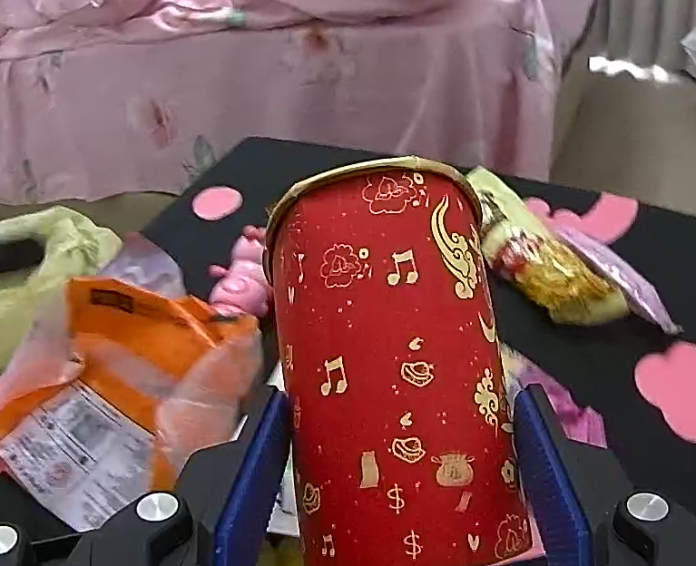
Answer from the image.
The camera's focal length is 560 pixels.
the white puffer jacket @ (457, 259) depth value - Can't see any white puffer jacket
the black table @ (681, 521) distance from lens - 2.7 inches
